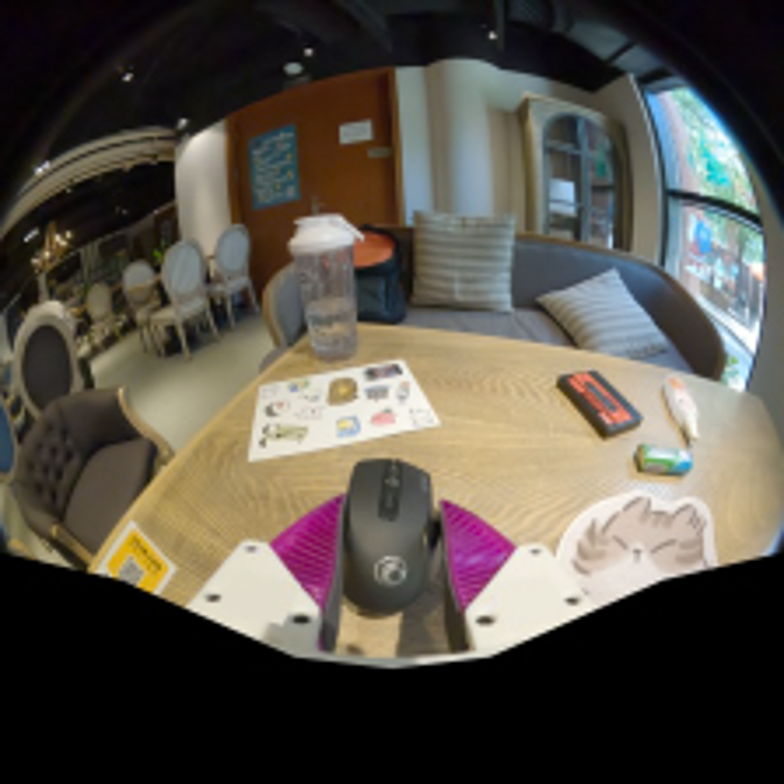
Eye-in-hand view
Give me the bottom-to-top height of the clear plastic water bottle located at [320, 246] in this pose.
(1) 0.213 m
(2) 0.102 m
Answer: 1
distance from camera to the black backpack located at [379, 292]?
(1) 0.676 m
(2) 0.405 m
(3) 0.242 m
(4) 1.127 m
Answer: 4
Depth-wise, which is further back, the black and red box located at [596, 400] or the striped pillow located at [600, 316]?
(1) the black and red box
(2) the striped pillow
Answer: 2
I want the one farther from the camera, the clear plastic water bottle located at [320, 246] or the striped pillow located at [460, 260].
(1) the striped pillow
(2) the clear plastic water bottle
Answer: 1
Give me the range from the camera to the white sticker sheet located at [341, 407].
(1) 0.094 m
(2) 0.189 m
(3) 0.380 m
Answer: 3
